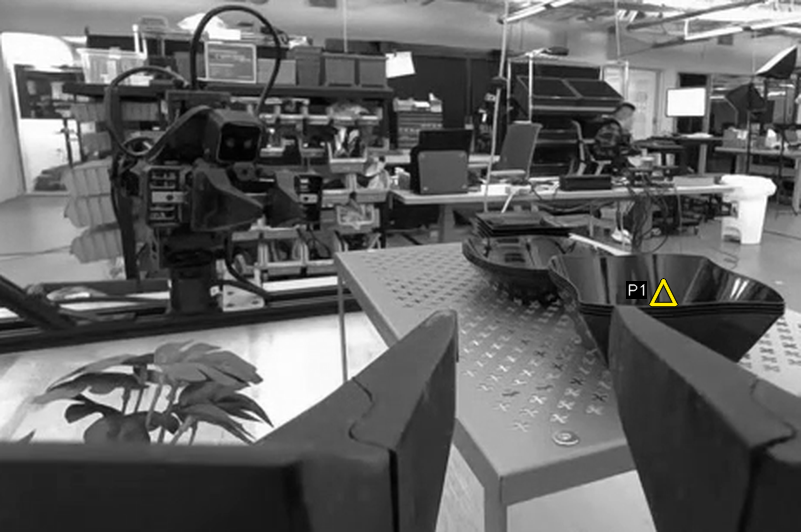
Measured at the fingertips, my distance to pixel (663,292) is 208 mm.
